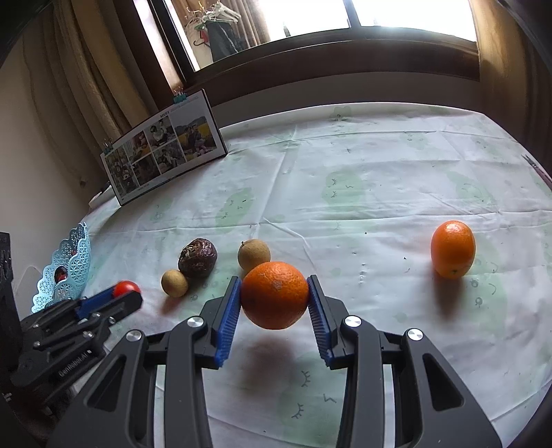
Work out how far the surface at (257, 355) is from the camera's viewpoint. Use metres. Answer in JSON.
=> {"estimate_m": 0.121}
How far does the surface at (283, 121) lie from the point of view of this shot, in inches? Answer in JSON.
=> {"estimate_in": 15.3}
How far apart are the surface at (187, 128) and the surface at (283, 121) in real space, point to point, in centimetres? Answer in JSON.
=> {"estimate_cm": 19.0}
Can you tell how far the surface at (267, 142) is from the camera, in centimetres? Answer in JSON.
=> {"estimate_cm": 35.5}
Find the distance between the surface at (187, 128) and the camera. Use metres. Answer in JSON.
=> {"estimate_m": 0.352}
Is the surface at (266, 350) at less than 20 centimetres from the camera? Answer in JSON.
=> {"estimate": true}
